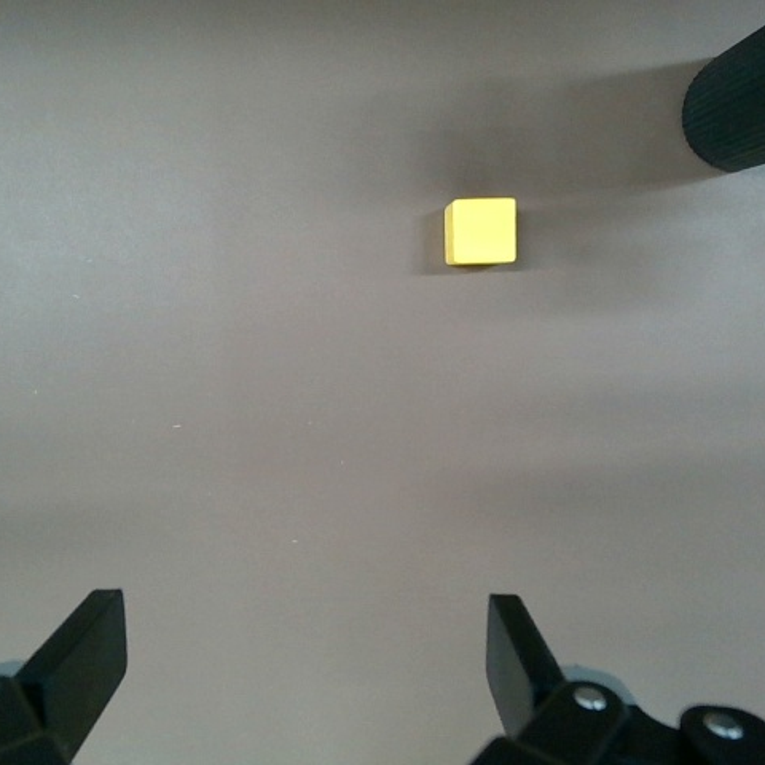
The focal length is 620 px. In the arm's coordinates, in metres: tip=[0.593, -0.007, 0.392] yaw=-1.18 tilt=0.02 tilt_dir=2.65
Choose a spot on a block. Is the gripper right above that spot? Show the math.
Block: pixel (478, 233)
Where the gripper would land: (342, 395)
Offset right in the image ~ 0.110 m
Offset up in the image ~ 0.135 m
Image right, in the arm's axes = (cos(yaw), sin(yaw)) = (cos(-1.18), sin(-1.18)) = (0.381, -0.925)
Image up, in the arm's axes = (-sin(yaw), cos(yaw)) = (0.925, 0.381)
Move = offset right * image right + offset up * image up = 0.110 * (0.381, -0.925) + 0.135 * (0.925, 0.381) = (0.167, -0.050) m
Target = tip + move = (0.593, -0.007) + (0.167, -0.050) = (0.760, -0.057) m
Distance to move = sqrt(0.167**2 + (-0.050)**2) = 0.174 m
Lined up (within 0.02 m)? 0.174 >= 0.02, so no
